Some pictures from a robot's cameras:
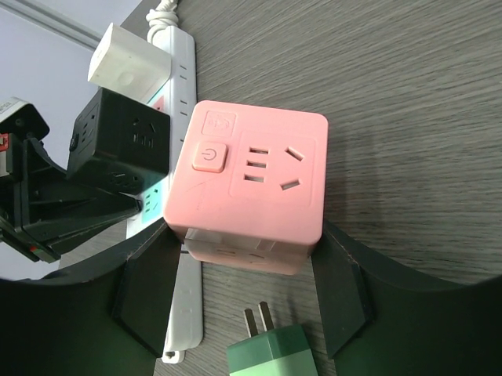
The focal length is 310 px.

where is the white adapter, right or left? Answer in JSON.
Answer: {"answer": "left"}
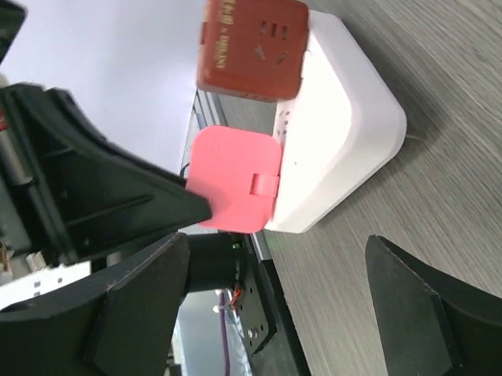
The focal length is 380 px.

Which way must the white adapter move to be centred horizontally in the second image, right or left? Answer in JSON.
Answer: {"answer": "left"}
